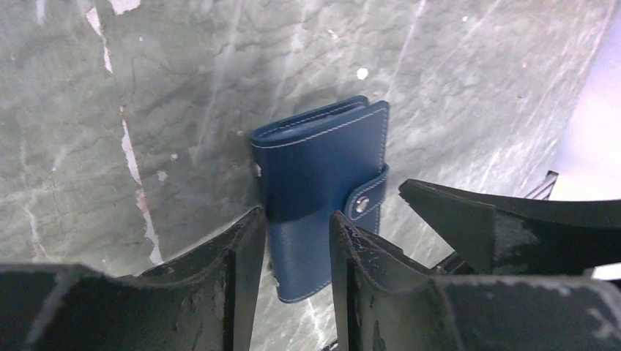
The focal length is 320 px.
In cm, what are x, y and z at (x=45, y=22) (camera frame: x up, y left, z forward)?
(4.3, 7.3, 8.6)

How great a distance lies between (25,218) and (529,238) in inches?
7.89

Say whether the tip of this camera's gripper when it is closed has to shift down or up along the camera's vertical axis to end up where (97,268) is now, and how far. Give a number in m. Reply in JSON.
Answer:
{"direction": "down", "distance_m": 0.018}

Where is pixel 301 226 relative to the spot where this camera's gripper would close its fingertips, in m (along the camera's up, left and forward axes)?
(-0.007, -0.002, 0.009)

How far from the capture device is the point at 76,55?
0.093 meters

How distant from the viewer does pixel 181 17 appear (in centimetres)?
10.6

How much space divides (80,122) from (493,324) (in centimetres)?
11.9

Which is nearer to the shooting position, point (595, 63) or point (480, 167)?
point (480, 167)

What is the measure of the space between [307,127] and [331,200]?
42 millimetres

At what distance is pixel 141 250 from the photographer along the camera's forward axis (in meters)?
0.130

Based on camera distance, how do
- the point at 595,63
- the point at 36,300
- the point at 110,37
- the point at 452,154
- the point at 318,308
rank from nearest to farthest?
the point at 36,300 < the point at 110,37 < the point at 318,308 < the point at 452,154 < the point at 595,63

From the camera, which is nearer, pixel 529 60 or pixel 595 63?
pixel 529 60

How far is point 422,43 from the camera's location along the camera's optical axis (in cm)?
19.0

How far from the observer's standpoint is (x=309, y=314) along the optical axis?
0.231m

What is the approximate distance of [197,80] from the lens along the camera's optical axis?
118mm

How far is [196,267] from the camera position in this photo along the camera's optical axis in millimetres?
79

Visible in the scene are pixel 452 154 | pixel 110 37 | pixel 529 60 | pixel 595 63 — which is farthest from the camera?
pixel 595 63

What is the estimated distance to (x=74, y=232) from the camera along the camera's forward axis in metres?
0.112

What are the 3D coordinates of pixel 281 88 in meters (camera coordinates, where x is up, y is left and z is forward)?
(0.040, 0.013, 0.142)

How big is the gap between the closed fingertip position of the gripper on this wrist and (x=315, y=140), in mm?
36

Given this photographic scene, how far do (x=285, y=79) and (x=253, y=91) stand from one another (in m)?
0.017

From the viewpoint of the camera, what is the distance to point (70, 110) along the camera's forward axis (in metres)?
0.097

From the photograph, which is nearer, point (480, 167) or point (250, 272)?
point (250, 272)

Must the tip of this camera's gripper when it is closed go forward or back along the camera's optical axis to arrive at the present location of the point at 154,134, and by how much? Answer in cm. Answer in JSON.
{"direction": "back", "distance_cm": 3.4}

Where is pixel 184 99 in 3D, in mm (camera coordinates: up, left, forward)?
(29, 47, 117)

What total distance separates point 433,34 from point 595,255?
14.3 centimetres

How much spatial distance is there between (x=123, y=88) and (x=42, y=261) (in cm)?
6.7
